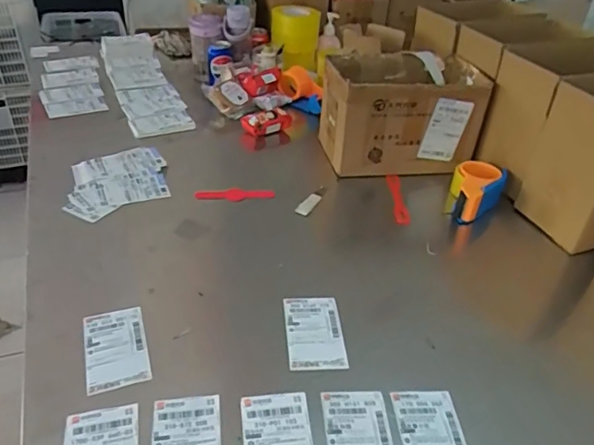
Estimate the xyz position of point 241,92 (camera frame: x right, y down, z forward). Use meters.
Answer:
(-0.127, -0.297, 1.188)

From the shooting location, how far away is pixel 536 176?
91.0 centimetres

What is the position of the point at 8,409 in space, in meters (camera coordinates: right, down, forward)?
(-0.755, 0.490, 1.361)

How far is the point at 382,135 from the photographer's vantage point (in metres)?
0.98

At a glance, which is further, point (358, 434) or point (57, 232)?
point (57, 232)

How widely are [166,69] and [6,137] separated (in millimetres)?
893

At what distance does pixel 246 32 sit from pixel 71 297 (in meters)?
0.81

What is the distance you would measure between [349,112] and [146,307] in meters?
0.48

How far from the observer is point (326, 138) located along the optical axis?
1.06 meters

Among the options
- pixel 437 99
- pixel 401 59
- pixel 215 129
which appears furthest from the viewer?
pixel 215 129

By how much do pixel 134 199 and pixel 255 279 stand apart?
0.31 meters

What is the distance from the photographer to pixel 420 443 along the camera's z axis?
593mm

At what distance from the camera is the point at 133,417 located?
0.60m

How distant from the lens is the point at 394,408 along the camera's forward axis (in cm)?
62.3

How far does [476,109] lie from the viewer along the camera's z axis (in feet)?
3.17

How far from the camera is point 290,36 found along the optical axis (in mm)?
1288

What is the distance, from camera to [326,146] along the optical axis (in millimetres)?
1060

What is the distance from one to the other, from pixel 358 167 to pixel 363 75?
18.2 centimetres

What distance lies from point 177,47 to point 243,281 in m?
0.94

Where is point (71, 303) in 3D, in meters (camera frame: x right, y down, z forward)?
(-0.307, 0.111, 0.710)

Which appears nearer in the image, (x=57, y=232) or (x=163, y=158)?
(x=57, y=232)

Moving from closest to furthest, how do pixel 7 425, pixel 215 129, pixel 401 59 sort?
pixel 401 59, pixel 215 129, pixel 7 425

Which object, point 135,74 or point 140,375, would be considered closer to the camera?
point 140,375
